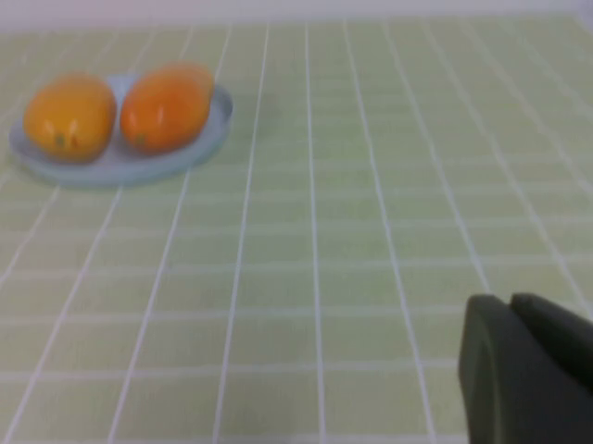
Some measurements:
I need the actual distance from the spot at pixel (119, 263) to the spot at pixel (437, 160), not the on-screen one. (Unit: centimeters)
23.9 cm

I need the actual distance from the spot at pixel (234, 289) to the spot at pixel (539, 185), not the on-screen one. (Unit: centimeters)
22.6 cm

I need the actual distance from the spot at pixel (379, 418) to the spot at pixel (447, 376), not the on-screen one. (Unit: centimeters)
4.2 cm

